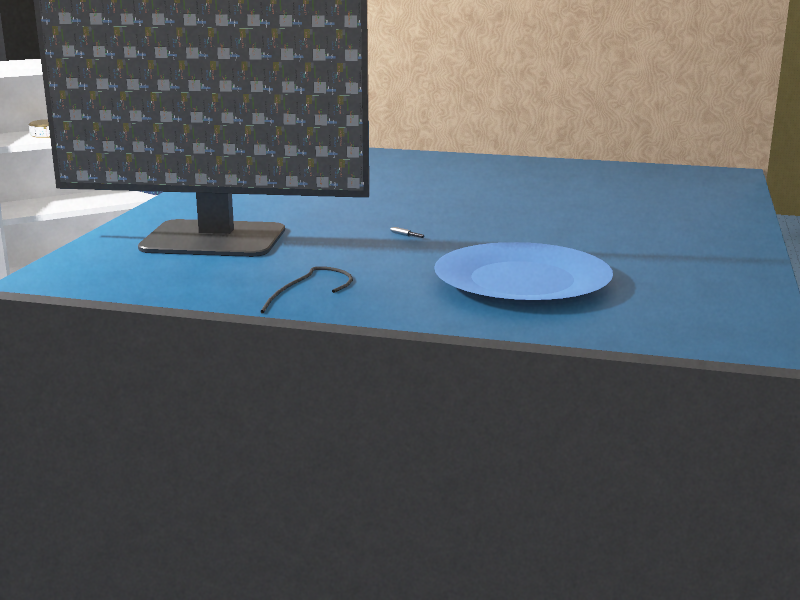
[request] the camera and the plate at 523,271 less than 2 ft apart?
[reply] nope
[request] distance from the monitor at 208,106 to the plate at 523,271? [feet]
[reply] 1.9 ft
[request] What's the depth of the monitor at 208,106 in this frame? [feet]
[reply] 5.5 ft
